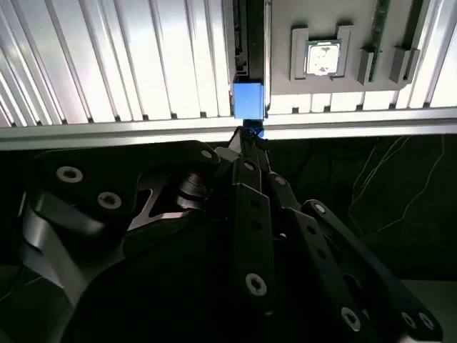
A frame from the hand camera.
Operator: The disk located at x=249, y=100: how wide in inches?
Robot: 0.8 inches
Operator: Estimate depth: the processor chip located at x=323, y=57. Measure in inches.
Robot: 12.0 inches
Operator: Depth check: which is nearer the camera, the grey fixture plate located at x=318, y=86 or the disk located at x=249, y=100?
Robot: the disk
